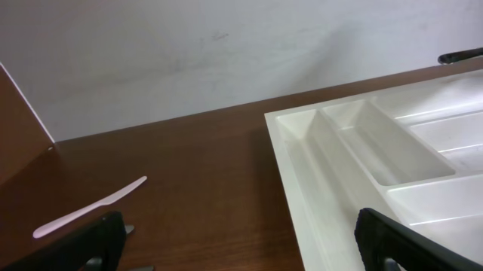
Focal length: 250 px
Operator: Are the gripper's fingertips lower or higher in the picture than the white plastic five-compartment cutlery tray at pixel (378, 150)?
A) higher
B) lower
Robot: B)
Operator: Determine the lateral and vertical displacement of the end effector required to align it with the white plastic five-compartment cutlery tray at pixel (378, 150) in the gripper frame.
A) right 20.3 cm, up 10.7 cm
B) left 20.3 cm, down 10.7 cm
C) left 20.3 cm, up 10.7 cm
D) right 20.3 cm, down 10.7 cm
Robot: D)
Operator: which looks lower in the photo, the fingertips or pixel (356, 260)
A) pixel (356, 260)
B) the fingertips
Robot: A)
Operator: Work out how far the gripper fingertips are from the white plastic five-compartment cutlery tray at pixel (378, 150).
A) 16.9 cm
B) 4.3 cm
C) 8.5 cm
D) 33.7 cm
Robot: D)
